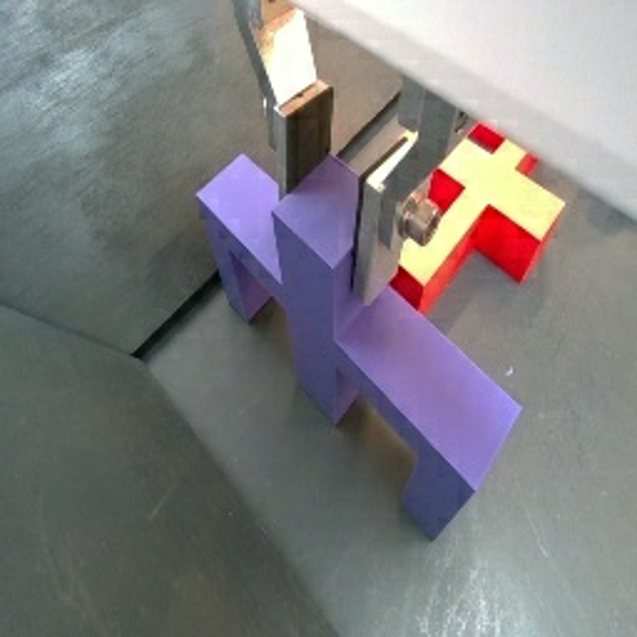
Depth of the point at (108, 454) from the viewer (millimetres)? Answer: Around 163 millimetres
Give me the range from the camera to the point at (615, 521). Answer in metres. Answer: Around 0.181 metres
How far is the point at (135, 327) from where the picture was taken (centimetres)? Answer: Around 22.6 centimetres
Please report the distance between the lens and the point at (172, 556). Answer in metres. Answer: Around 0.146 metres
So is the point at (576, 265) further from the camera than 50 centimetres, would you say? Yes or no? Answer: No
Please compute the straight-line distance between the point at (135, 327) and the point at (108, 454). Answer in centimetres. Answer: Around 7.6 centimetres
